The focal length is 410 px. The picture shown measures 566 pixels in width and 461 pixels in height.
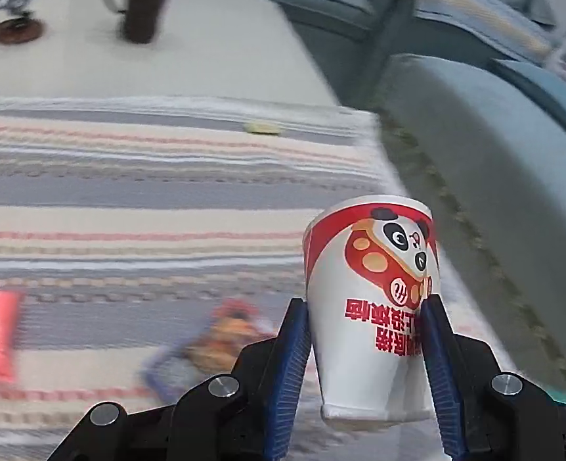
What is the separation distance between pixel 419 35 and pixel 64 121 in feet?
3.417

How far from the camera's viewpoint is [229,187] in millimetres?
386

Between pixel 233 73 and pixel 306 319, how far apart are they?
52.8cm

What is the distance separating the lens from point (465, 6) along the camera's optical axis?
3.294 ft

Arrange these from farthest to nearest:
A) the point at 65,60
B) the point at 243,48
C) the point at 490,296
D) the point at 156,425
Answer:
1. the point at 490,296
2. the point at 243,48
3. the point at 65,60
4. the point at 156,425

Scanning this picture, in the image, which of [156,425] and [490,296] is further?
[490,296]

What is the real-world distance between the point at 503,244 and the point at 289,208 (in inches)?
23.67

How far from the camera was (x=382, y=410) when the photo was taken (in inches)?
4.16

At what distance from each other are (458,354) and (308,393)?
0.648ft

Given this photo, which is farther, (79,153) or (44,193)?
(79,153)

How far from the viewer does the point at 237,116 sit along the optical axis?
0.469 metres

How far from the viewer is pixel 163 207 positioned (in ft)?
1.120

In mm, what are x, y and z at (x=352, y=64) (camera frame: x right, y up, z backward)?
(223, 572, -1297)

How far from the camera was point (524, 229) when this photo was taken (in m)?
0.726

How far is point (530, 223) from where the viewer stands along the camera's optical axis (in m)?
0.712

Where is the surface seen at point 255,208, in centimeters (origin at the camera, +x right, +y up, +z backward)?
(-2.6, 2.1, -37.9)

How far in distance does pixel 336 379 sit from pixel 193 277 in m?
0.212

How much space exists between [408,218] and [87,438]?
0.373 ft

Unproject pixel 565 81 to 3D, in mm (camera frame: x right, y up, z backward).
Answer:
(955, 518, -1077)

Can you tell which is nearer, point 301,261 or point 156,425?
point 156,425

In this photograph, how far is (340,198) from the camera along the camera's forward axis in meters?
0.430

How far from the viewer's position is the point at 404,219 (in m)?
0.128

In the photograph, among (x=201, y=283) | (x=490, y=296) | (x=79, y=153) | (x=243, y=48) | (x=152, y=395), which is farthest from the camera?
(x=490, y=296)
